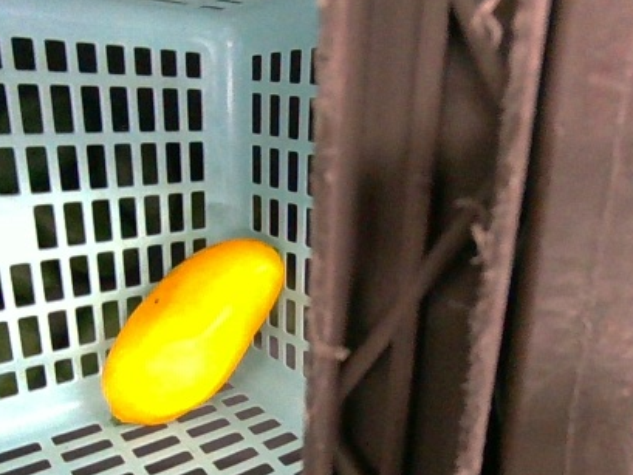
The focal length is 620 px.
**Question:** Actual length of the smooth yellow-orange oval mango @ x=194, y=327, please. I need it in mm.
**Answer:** 108

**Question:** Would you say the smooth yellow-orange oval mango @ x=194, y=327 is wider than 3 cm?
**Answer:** Yes.

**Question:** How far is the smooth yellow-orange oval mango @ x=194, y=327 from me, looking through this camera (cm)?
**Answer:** 29.0

